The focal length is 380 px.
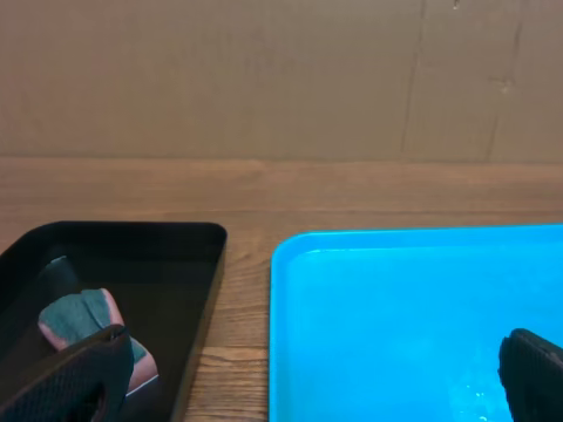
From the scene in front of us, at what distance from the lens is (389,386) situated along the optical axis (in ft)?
0.844

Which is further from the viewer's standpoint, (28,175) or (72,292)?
(28,175)

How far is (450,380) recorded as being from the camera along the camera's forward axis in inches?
10.16

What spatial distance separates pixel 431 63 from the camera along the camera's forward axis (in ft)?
1.763

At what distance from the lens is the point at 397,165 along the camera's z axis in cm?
57.9

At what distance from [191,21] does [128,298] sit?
38.9 cm

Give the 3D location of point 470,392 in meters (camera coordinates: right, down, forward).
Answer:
(0.130, 0.125, 0.249)

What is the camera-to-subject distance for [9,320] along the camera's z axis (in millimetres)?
328

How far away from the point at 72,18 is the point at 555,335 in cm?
67.6

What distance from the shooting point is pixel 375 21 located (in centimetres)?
51.8

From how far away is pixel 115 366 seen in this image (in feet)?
0.300

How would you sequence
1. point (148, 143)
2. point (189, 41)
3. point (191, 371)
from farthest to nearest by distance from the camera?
point (148, 143) > point (189, 41) > point (191, 371)

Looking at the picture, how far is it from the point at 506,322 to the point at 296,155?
0.405 meters

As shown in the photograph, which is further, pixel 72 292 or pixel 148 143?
pixel 148 143

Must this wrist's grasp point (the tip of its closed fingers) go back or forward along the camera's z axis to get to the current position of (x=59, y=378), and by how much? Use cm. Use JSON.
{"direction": "back", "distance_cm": 2.2}

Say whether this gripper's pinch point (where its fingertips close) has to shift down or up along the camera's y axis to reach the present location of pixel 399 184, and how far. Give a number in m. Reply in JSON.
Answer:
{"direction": "up", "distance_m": 0.071}

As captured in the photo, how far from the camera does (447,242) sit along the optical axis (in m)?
0.395

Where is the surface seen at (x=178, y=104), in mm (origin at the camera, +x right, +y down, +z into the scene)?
(-154, -161, 595)

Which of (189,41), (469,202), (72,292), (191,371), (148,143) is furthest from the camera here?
(148,143)

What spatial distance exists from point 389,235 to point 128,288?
0.851ft

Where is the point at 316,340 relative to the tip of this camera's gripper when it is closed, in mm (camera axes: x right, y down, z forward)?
(19, 67, 200)

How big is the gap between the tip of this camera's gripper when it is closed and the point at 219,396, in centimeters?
19.7

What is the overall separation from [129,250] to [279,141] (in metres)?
0.303

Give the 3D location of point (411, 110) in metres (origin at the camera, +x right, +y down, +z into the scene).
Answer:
(0.201, -0.155, 0.572)

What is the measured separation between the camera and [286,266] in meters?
0.369

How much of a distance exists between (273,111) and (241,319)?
0.363m

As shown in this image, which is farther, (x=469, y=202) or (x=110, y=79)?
(x=110, y=79)
